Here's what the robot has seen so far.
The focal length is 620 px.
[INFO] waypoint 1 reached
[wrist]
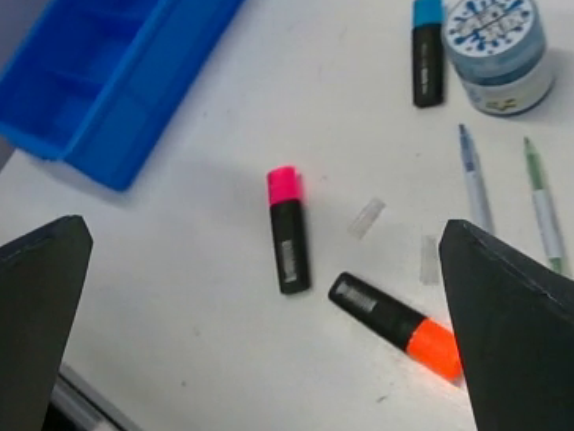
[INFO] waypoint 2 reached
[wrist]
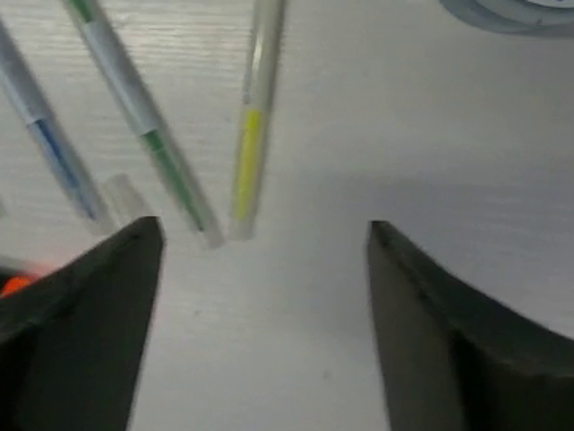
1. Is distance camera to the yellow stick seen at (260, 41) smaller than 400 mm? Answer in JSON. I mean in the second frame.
{"result": true}
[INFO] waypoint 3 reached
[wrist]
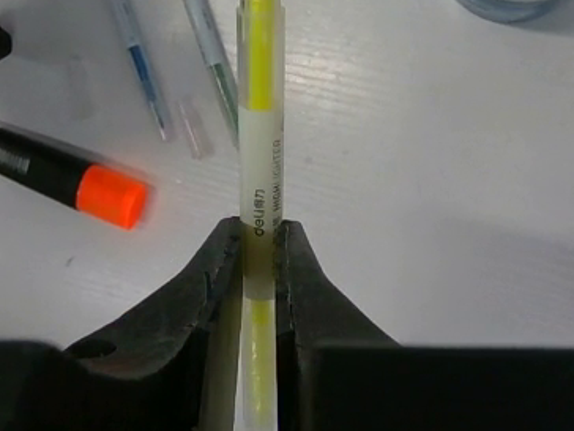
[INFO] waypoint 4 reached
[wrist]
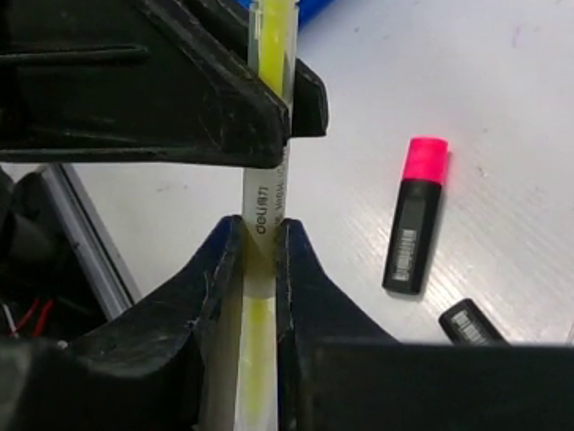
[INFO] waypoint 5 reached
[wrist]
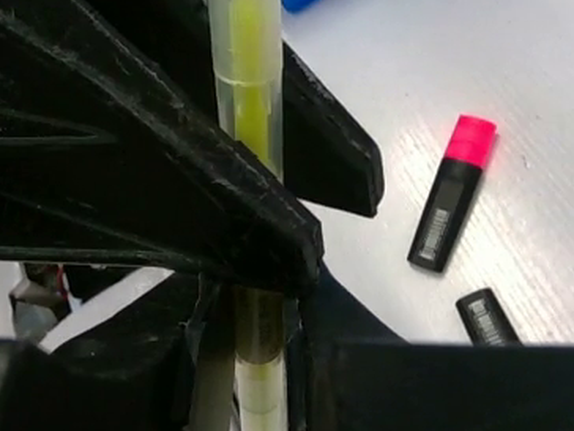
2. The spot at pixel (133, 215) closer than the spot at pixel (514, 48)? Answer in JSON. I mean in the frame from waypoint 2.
{"result": false}
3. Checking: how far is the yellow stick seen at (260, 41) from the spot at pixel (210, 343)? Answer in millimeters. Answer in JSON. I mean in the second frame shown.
{"result_mm": 127}
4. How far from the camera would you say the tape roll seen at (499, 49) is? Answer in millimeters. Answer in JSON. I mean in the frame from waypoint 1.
{"result_mm": 392}
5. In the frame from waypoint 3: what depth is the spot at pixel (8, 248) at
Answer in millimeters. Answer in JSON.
{"result_mm": 364}
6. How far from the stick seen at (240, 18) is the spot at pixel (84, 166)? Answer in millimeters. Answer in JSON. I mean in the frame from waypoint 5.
{"result_mm": 35}
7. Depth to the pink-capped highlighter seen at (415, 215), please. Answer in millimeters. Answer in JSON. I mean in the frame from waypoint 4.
{"result_mm": 393}
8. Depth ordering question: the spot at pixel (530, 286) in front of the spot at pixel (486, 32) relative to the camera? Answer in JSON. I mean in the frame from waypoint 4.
{"result": true}
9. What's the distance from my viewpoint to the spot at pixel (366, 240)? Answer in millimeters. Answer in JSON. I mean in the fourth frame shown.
{"result_mm": 416}
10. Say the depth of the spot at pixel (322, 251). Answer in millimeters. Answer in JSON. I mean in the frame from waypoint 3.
{"result_mm": 320}
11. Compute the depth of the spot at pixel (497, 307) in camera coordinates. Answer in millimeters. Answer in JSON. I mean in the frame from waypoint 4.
{"result_mm": 367}
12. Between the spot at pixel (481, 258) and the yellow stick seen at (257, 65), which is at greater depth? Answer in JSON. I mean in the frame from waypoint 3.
{"result": "spot at pixel (481, 258)"}
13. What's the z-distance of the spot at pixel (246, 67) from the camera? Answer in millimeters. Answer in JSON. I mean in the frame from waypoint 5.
{"result_mm": 95}
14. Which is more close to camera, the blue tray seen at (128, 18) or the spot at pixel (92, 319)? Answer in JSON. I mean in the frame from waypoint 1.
{"result": "spot at pixel (92, 319)"}
